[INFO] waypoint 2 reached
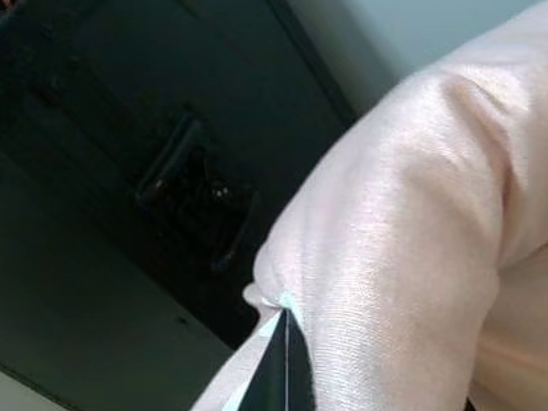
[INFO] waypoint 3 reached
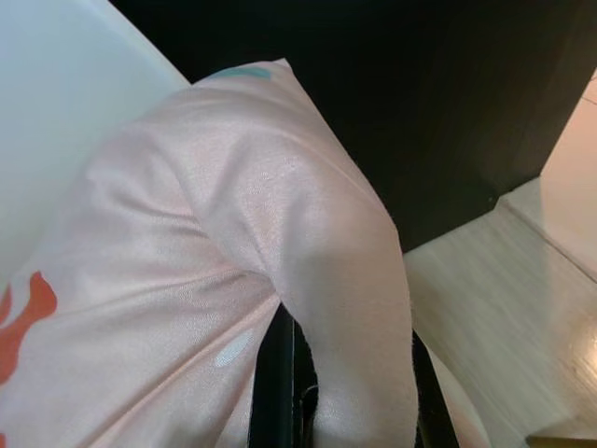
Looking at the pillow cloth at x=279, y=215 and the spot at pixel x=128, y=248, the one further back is the spot at pixel x=128, y=248.
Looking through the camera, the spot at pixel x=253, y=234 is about 0.093 meters away.
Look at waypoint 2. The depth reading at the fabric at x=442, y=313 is 0.067 meters.
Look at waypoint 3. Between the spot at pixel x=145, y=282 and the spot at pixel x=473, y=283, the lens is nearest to the spot at pixel x=145, y=282.
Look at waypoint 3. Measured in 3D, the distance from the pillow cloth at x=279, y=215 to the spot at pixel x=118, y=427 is 0.083 meters.
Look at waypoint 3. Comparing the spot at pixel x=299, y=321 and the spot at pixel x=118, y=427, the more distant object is the spot at pixel x=118, y=427.
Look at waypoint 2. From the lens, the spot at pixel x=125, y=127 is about 0.377 meters away.
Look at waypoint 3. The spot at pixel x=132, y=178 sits 0.151 meters from the camera.
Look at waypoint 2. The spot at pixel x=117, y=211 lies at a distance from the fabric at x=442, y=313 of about 0.315 meters.
